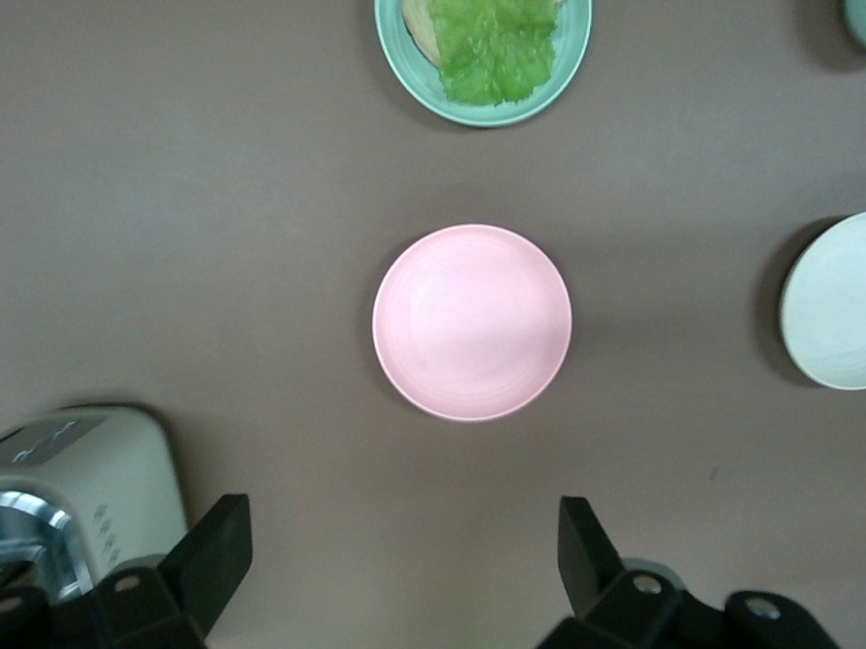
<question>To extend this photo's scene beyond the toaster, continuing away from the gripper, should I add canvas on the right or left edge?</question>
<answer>left</answer>
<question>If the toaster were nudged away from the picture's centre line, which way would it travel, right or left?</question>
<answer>left</answer>
